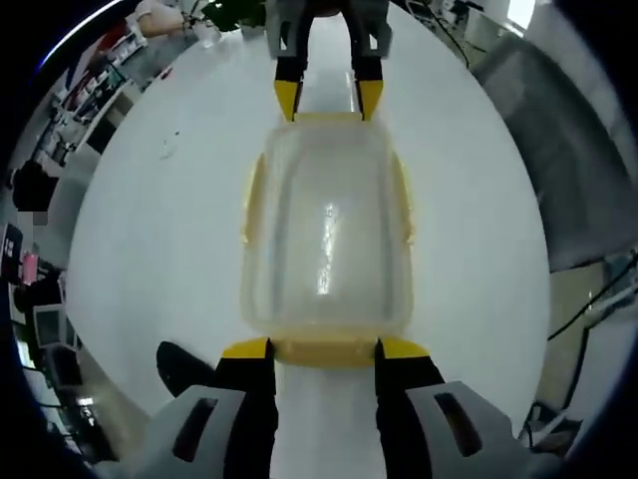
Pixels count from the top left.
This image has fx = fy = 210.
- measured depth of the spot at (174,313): 198 millimetres
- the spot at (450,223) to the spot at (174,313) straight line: 327 millimetres
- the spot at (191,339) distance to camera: 187 millimetres
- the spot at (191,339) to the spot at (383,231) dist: 233 millimetres
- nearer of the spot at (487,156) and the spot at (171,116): the spot at (487,156)
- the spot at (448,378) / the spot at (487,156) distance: 271 millimetres
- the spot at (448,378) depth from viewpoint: 146 millimetres
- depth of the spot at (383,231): 164 millimetres
